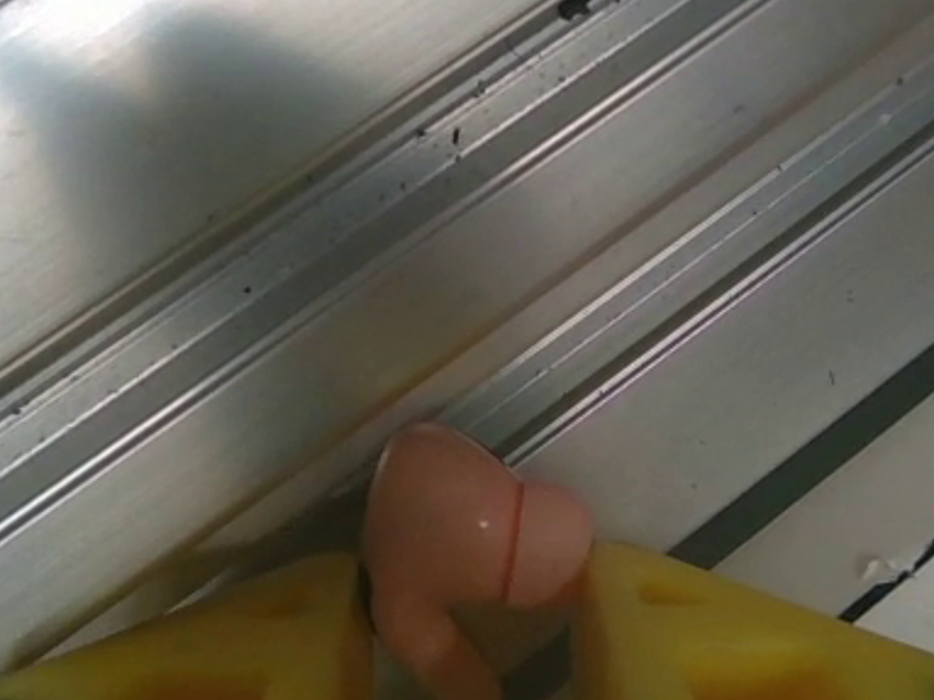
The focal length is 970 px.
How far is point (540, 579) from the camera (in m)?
0.080
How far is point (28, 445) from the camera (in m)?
0.069
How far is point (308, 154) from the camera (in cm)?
7.2
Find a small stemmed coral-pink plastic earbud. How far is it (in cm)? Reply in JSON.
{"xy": [459, 535], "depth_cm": 7.7}
